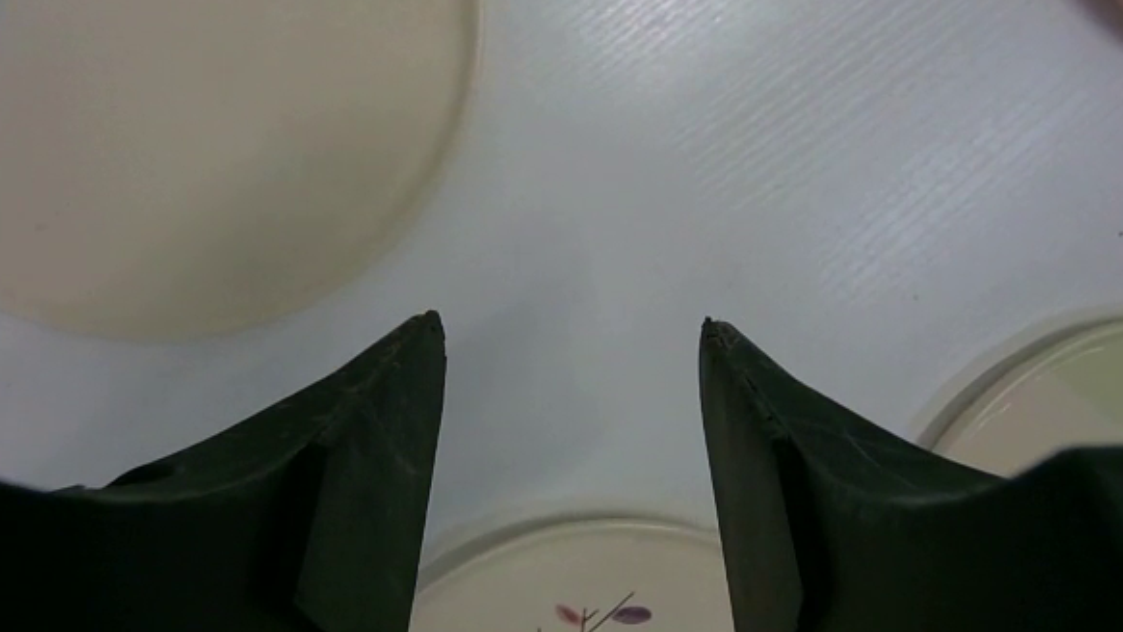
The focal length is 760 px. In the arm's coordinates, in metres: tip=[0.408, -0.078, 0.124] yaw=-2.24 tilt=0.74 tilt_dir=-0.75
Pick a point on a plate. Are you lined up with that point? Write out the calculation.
Plate: pixel (232, 12)
Going straight down, the gripper lands at: (565, 254)
Error right in the picture ~ -0.100 m
Error up in the picture ~ 0.078 m
Picture right, in the arm's axes = (cos(yaw), sin(yaw)) = (cos(-2.24), sin(-2.24)) = (-0.620, -0.784)
Picture up, in the arm's axes = (-sin(yaw), cos(yaw)) = (0.784, -0.620)
Move = error right * picture right + error up * picture up = -0.100 * (-0.620, -0.784) + 0.078 * (0.784, -0.620) = (0.123, 0.030) m
New position = tip + move = (0.408, -0.078) + (0.123, 0.030) = (0.531, -0.048) m
Distance to move = sqrt(0.123**2 + 0.030**2) = 0.127 m
Lined up (within 0.02 m)? 0.127 >= 0.02, so no
